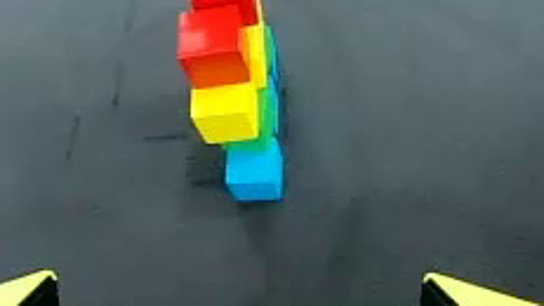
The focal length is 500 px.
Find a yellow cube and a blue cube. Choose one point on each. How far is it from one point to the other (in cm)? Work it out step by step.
Yellow cube: pixel (227, 111), depth ~ 25.0 cm
Blue cube: pixel (253, 165), depth ~ 29.4 cm
Gap in the image plane ~ 3.6 cm
Depth gap = 29.4 - 25.0 = 4.4 cm
Straight-line distance = sqrt(gap in the image plane**2 + depth gap**2) = sqrt(3.6**2 + 4.4**2) = 5.7 cm
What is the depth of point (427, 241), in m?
0.276
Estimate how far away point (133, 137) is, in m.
0.361
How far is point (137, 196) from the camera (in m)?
0.335
